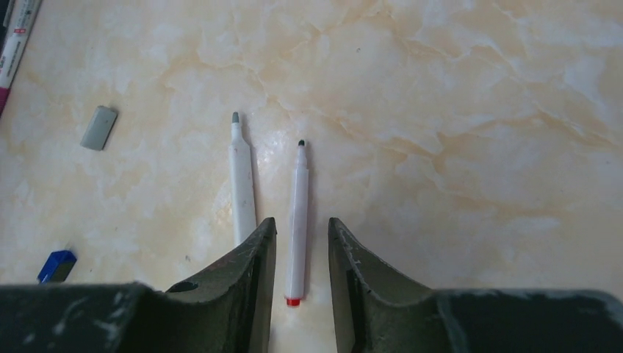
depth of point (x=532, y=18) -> Approx. 5.5 inches
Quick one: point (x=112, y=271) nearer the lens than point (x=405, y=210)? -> No
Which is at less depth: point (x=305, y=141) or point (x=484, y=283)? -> Point (x=484, y=283)
